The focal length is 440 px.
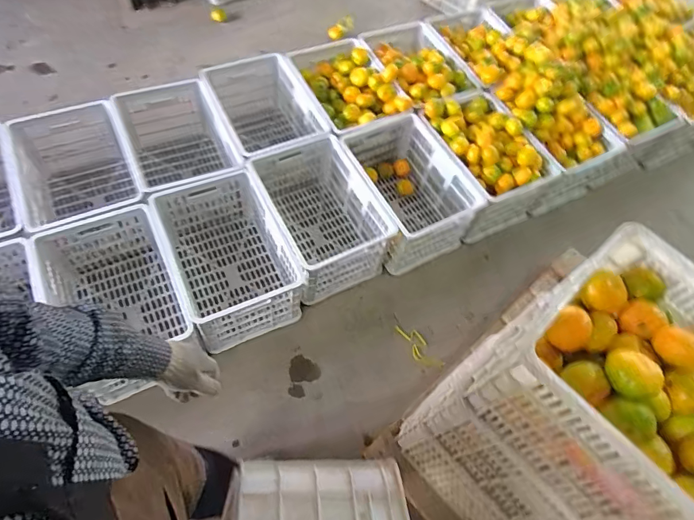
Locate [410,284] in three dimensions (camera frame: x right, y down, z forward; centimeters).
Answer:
(25.6, 10.1, 176.9)

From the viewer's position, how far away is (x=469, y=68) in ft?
6.341

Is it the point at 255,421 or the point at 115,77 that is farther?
the point at 115,77

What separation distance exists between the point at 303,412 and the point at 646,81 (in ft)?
6.462

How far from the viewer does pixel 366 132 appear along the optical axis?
1680mm

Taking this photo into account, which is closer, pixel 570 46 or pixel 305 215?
pixel 305 215

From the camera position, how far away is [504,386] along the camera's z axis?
27.04 inches

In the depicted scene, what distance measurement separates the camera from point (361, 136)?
169.6 cm

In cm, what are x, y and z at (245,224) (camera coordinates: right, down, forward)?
(-39.8, -13.8, 171.9)

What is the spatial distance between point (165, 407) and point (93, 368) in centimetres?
92.7

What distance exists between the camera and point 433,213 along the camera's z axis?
5.885 feet

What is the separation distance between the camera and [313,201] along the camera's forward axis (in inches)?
71.92

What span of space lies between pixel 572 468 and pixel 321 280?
3.165ft

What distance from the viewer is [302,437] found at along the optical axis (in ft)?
4.581

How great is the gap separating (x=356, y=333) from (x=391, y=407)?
0.990 feet

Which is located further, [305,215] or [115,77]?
[115,77]

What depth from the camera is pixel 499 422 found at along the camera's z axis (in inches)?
29.97

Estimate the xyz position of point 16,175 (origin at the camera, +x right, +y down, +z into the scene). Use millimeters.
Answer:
(-1297, -329, 1710)

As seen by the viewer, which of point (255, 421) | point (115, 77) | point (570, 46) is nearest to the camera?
point (255, 421)

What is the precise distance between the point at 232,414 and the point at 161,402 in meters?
0.217

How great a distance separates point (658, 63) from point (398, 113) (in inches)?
50.10

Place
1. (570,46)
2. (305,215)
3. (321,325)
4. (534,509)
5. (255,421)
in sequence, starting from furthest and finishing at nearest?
(570,46) > (305,215) > (321,325) > (255,421) > (534,509)

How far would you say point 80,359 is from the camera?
48.6 centimetres
